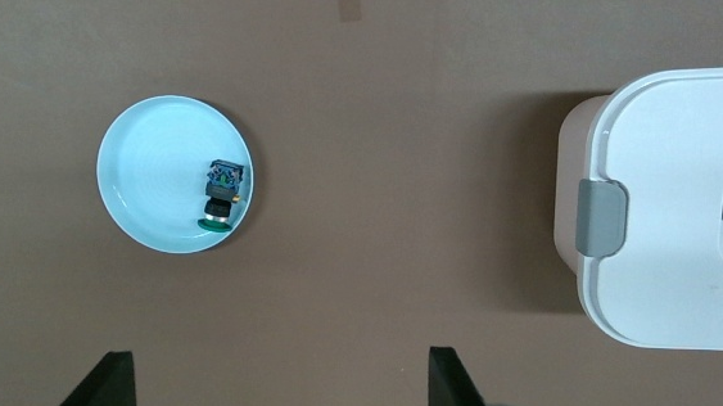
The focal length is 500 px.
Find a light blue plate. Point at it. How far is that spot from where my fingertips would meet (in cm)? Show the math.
Where the fingertips would meet: pixel (284, 358), depth ≈ 16.4 cm
Light blue plate: pixel (162, 144), depth ≈ 58.1 cm
Ahead = object depth − fingertip depth = 58.1 − 16.4 = 41.7 cm
Right of the fingertips ≈ -16.9 cm
Down from the fingertips ≈ -9.2 cm
Distance = √(ahead² + right² + down²) = √(41.7² + (-16.9)² + (-9.2)²) = 45.9 cm
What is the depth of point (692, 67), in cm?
52.6
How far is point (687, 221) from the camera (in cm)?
40.5
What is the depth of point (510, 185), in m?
0.561
